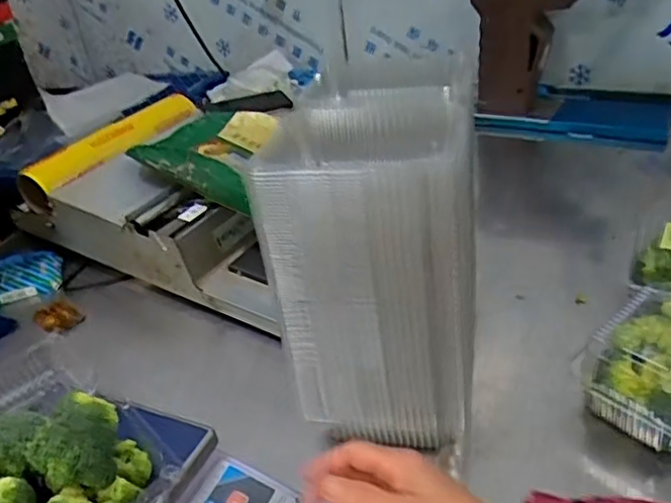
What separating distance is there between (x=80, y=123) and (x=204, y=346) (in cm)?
93.7

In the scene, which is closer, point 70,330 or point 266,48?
point 70,330

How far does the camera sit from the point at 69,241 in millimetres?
1017

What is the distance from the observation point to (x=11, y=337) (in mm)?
916

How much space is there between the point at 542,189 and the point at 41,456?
1.18 metres

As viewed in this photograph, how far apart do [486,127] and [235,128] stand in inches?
22.92

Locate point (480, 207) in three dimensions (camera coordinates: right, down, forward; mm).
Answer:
(330, -100, 1404)

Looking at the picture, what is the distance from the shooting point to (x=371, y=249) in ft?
1.70

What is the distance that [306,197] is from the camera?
0.49 meters

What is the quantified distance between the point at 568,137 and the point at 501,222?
0.24m

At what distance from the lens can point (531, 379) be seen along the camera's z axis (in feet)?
2.37

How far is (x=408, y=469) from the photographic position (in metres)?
0.42

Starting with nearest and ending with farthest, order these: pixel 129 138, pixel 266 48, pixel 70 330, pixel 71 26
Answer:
pixel 70 330
pixel 129 138
pixel 266 48
pixel 71 26

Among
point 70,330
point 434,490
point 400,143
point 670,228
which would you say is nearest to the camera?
point 434,490

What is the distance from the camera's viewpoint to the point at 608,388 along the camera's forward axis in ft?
2.04

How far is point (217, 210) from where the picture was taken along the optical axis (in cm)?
90.3

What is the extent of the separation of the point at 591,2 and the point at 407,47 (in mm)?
496

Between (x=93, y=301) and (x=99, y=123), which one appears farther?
(x=99, y=123)

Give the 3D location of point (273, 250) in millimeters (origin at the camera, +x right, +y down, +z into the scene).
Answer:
(-54, 0, 539)

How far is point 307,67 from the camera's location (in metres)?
1.76

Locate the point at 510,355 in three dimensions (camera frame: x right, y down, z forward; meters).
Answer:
(0.215, 0.127, 0.757)

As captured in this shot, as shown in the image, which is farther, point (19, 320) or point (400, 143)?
point (19, 320)

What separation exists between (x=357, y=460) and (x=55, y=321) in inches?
24.89
